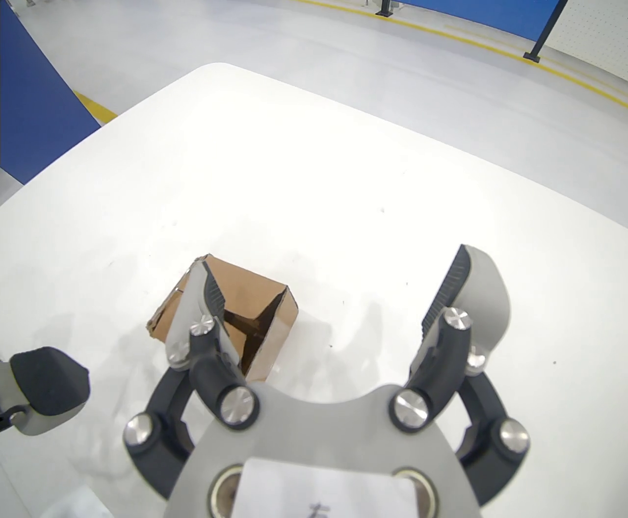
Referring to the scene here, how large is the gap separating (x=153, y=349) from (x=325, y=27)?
3.05 metres

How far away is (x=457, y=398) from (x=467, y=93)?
83.57 inches

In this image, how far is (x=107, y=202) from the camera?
32.0 cm

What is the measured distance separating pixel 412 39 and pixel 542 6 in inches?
39.64

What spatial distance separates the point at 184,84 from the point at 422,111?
1.56 m

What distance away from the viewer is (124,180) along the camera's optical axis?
34.0 centimetres

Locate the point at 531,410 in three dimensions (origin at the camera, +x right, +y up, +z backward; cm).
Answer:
(19.9, -15.7, -21.3)

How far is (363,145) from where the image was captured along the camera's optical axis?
0.39 metres

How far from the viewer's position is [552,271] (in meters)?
0.28

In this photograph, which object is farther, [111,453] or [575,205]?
[575,205]

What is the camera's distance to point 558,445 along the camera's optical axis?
198mm

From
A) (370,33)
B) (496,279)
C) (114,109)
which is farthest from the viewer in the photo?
(370,33)

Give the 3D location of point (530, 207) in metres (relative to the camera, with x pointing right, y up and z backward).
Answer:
(0.296, 0.056, -0.330)

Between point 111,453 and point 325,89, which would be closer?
point 111,453

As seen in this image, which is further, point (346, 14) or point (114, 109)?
point (346, 14)

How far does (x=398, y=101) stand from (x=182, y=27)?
247.9 centimetres

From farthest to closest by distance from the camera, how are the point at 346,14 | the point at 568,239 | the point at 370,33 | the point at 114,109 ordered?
the point at 346,14 > the point at 370,33 > the point at 114,109 > the point at 568,239

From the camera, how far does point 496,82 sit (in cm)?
174.7

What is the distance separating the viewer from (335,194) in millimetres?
335

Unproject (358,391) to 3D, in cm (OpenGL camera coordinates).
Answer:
(3.5, -13.6, -22.1)

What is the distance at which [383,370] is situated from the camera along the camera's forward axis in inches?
9.05

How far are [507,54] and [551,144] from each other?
126.2 cm

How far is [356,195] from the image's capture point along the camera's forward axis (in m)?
0.33
